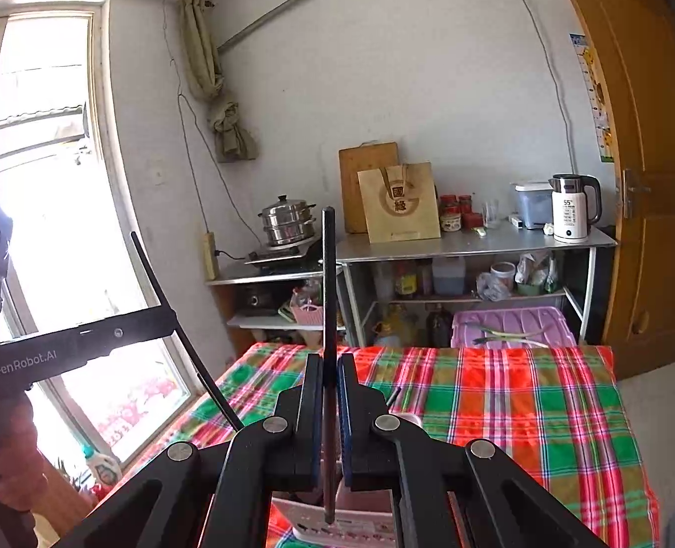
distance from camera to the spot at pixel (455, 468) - 6.1 cm
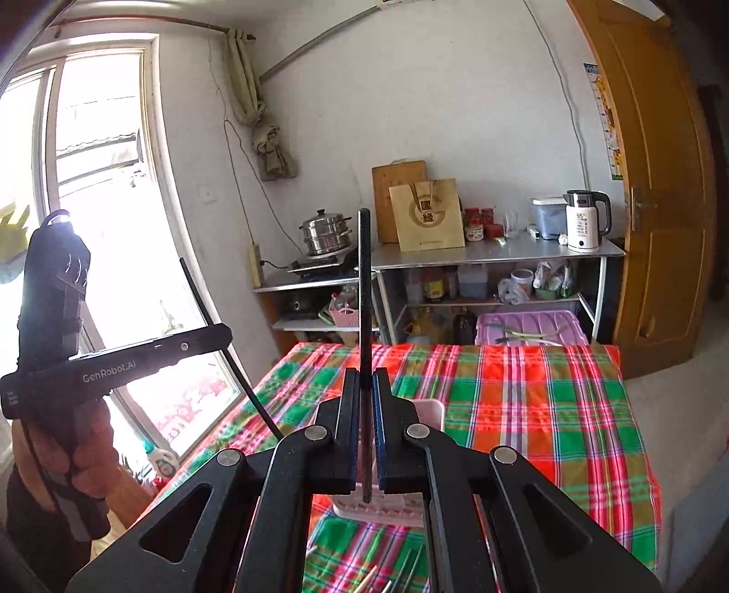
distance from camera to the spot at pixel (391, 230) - 150.6 cm
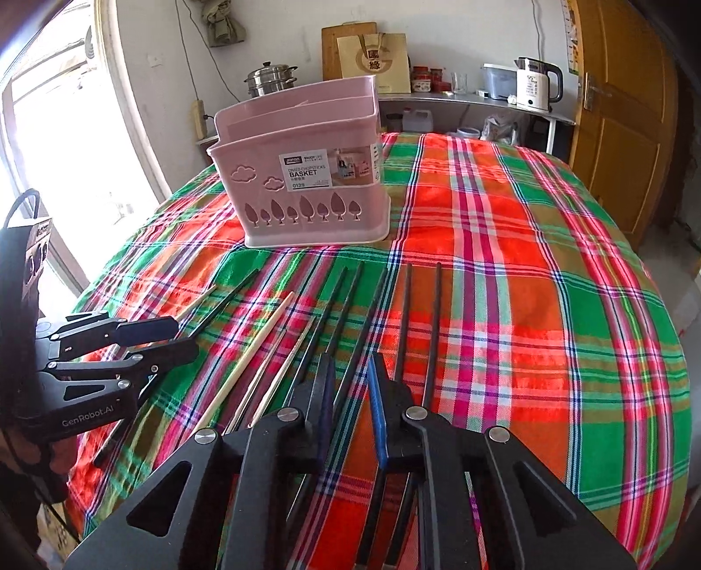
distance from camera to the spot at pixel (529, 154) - 35.4 cm
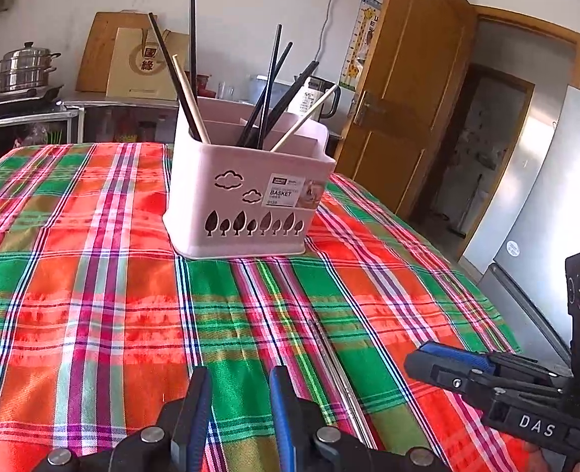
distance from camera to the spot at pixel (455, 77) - 154.8 cm
